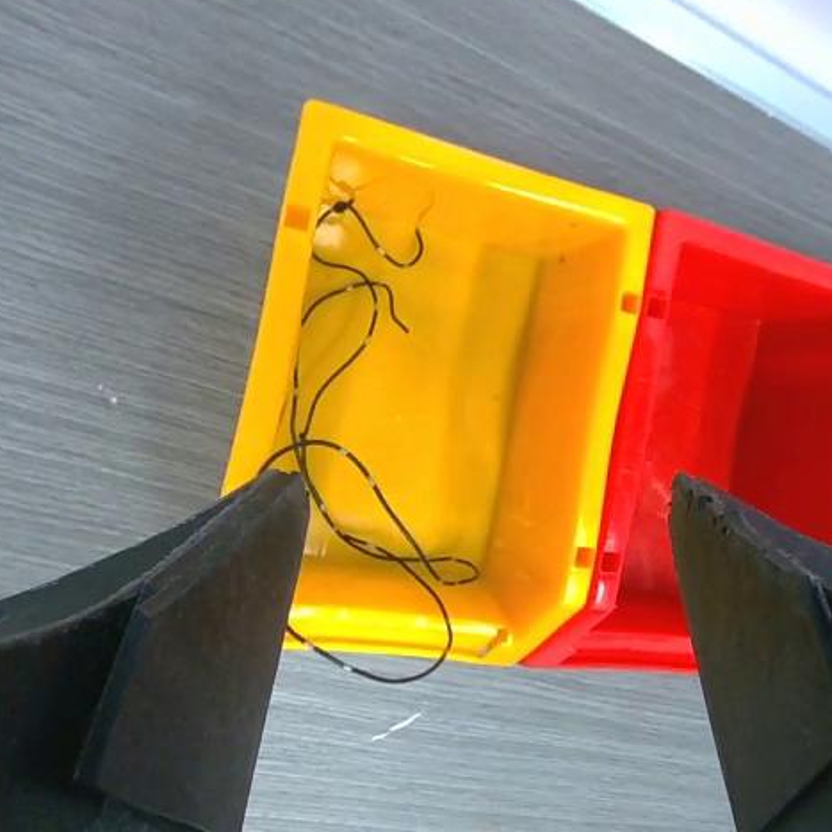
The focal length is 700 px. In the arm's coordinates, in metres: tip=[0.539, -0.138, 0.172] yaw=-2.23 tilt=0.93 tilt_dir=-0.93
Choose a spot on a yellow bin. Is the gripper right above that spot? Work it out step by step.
Yellow bin: at (464, 170)
Where the gripper would land: (367, 456)
Gap right in the picture ≈ 0.016 m
Gap up in the picture ≈ 0.093 m
Picture right, in the arm's axes = (cos(yaw), sin(yaw)) = (cos(-2.23), sin(-2.23)) = (-0.612, -0.790)
Picture up, in the arm's axes = (-sin(yaw), cos(yaw)) = (0.790, -0.612)
Move = gap right × picture right + gap up × picture up = 0.016 × (-0.612, -0.790) + 0.093 × (0.790, -0.612) = (0.064, -0.070) m
Target = tip + move = (0.539, -0.138) + (0.064, -0.070) = (0.603, -0.208) m
Length of the move = √(0.064² + (-0.070)²) = 0.095 m
Lined up (within 0.02 m)? 0.095 ≥ 0.02, so no
